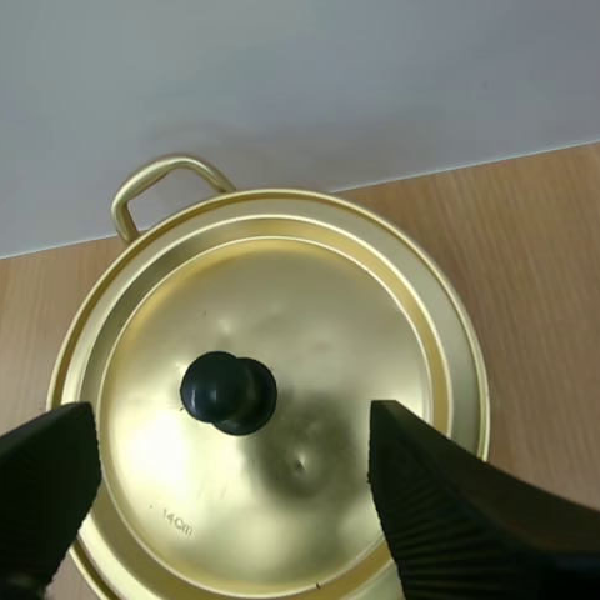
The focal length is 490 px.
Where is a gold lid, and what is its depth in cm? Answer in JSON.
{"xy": [301, 324], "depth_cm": 18.5}
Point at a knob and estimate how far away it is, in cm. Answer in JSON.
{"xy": [230, 390], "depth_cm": 15.4}
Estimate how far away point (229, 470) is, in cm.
17.3
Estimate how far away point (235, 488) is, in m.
0.171
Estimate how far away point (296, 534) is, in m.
0.162
